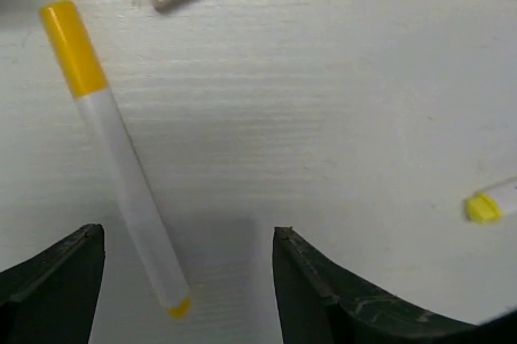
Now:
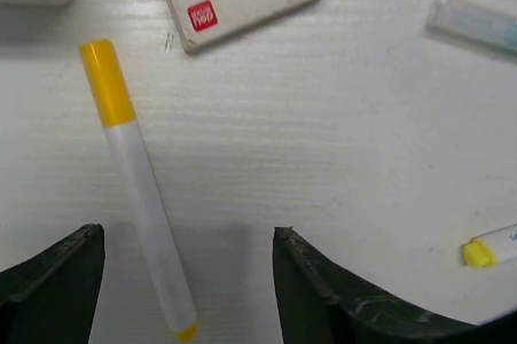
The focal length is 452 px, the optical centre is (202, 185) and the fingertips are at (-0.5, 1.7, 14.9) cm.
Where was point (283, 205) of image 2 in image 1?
[274, 169]
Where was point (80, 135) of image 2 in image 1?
[50, 108]
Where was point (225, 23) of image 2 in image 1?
out of view
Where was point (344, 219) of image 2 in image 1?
[339, 180]
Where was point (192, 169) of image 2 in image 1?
[173, 136]
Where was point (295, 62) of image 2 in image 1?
[276, 13]
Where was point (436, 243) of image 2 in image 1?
[437, 200]
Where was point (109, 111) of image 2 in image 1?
[77, 81]
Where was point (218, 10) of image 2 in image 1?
out of view
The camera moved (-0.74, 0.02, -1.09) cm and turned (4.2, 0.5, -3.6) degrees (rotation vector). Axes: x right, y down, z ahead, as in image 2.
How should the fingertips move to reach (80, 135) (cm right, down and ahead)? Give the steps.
Match in image 1: (50, 108)
Lens distortion: small
With the camera's turn undone = (50, 108) rotated by (-4.2, -0.5, 3.6) degrees = (51, 132)
Disparity in x = 51 − 80 = -29 px
Pixels from centre = 51 − 202 = -151 px
Depth = (focal length × move right − pixels from centre × move ahead) / disparity = (452 × (-0.74) − (-151) × (-1.09)) / (-29) = (-334.48 − 164.59) / (-29) = -499.07 / (-29) = 17.2 cm
Right of the camera = (x − centre x) × depth / focal length = (80 − 202) × 17.2 / 452 = -4.6 cm
Down from the camera = (y − centre y) × depth / focal length = (135 − 185) × 17.2 / 452 = -1.9 cm
Offset = (right, down, depth) − fingertips = (-4.6, -1.9, 17.2) − (-0.5, 1.7, 14.9) = (-4.1, -3.6, 2.3) cm
Between the fingers? no
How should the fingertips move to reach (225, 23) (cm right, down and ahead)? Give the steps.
Match in image 1: out of view, so can't triangulate
Depth ≈ 15.1 cm
Right of the camera = (x − centre x) × depth / focal length = (225 − 202) × 15.1 / 452 = 0.8 cm
Down from the camera = (y − centre y) × depth / focal length = (23 − 185) × 15.1 / 452 = -5.4 cm
Offset = (right, down, depth) − fingertips = (0.8, -5.4, 15.1) − (-0.5, 1.7, 14.9) = (1.3, -7.1, 0.2) cm
Between the fingers? no
